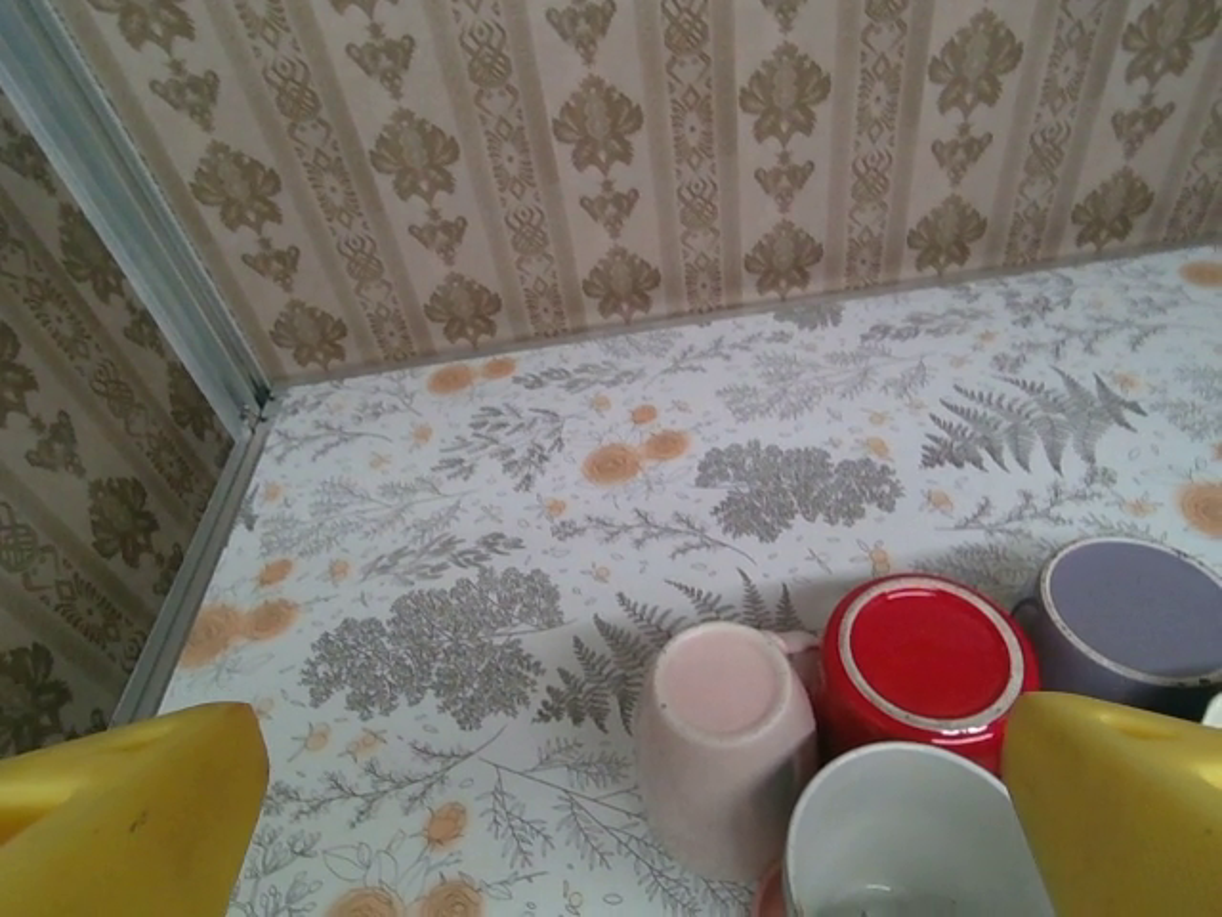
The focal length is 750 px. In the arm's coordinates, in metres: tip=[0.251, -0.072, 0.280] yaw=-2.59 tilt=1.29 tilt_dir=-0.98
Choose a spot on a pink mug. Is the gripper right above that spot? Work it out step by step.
Pink mug: pixel (722, 730)
Going straight down, the gripper lands: below the picture
Gap right in the picture ≈ 0.014 m
Gap up in the picture ≈ 0.086 m
Picture right, in the arm's axes = (cos(yaw), sin(yaw)) = (cos(-2.59), sin(-2.59)) = (-0.852, -0.524)
Picture up, in the arm's axes = (-sin(yaw), cos(yaw)) = (0.524, -0.852)
Move = gap right × picture right + gap up × picture up = 0.014 × (-0.852, -0.524) + 0.086 × (0.524, -0.852) = (0.033, -0.081) m
Target = tip + move = (0.251, -0.072) + (0.033, -0.081) = (0.284, -0.153) m
Length of the move = √(0.033² + (-0.081)²) = 0.087 m
Lined up (within 0.02 m)? 0.087 ≥ 0.02, so no
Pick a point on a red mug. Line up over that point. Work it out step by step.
Red mug: pixel (927, 663)
Going straight down, the gripper lands: below the picture
Gap right in the picture ≈ 0.097 m
Gap up in the picture ≈ 0.116 m
Picture right, in the arm's axes = (cos(yaw), sin(yaw)) = (cos(-2.59), sin(-2.59)) = (-0.852, -0.524)
Picture up, in the arm's axes = (-sin(yaw), cos(yaw)) = (0.524, -0.852)
Move = gap right × picture right + gap up × picture up = 0.097 × (-0.852, -0.524) + 0.116 × (0.524, -0.852) = (-0.022, -0.150) m
Target = tip + move = (0.251, -0.072) + (-0.022, -0.150) = (0.229, -0.222) m
Length of the move = √((-0.022)² + (-0.150)²) = 0.152 m
Lined up before the move (within 0.02 m)? 0.152 ≥ 0.02, so no
